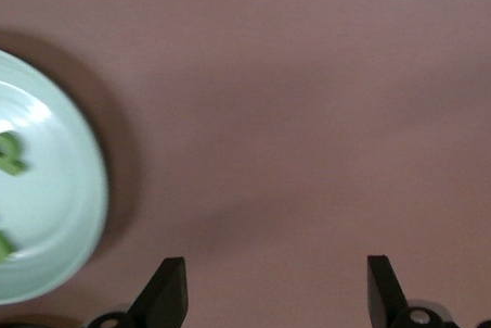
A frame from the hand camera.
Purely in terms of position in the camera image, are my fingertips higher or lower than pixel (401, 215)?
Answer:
lower
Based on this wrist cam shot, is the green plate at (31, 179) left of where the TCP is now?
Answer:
yes
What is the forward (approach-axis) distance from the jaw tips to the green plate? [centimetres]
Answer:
15 cm
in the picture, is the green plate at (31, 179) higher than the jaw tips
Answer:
yes
